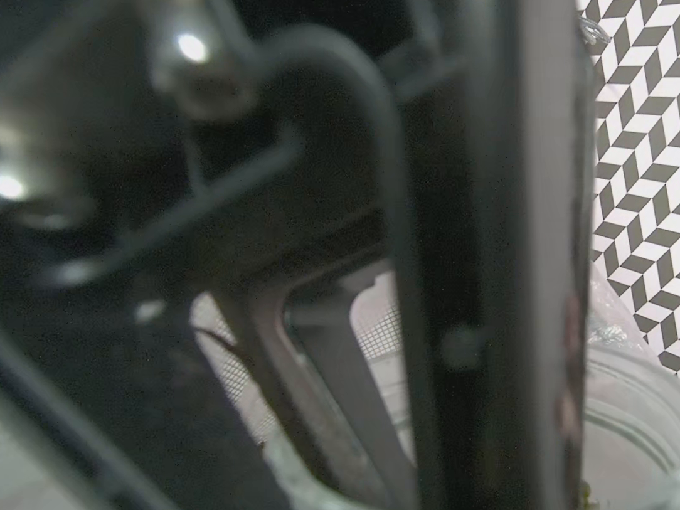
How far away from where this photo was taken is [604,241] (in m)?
0.419

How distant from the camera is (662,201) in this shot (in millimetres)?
357

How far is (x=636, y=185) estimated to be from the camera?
0.381 meters

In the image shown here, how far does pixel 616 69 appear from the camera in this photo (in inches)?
15.77

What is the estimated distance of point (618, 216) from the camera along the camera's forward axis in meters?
0.401

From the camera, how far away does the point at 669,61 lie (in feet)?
1.145

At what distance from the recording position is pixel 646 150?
0.371 m
